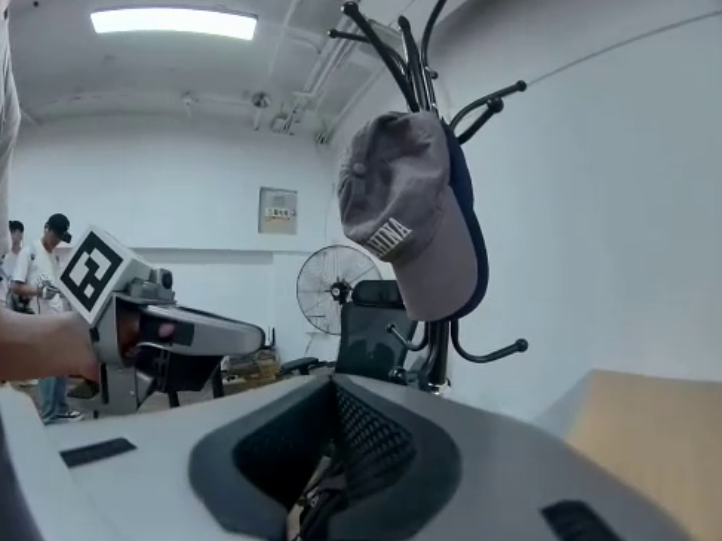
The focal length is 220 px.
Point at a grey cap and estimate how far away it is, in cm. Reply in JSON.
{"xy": [399, 208], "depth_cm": 22.6}
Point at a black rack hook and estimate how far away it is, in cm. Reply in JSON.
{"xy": [521, 344], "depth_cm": 27.4}
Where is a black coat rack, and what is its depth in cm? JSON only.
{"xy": [412, 71], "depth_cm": 32.8}
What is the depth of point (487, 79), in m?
0.968
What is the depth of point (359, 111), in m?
2.157
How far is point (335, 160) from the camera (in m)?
2.677
